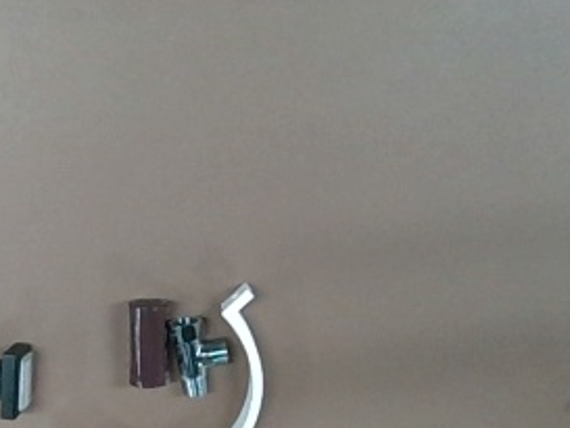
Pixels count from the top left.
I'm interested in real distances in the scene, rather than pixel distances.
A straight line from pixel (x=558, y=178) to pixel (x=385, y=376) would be 0.189 metres long.
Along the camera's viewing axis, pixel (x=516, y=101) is 0.618 metres out.
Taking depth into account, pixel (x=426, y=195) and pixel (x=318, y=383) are 0.158 metres apart.
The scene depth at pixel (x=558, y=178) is 0.630 metres.
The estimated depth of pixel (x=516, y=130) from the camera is 0.620 metres.
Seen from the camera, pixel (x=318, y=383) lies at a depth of 0.614 metres.
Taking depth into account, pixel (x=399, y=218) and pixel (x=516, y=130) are 0.101 metres apart.
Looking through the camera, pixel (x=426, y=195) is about 0.614 metres away.
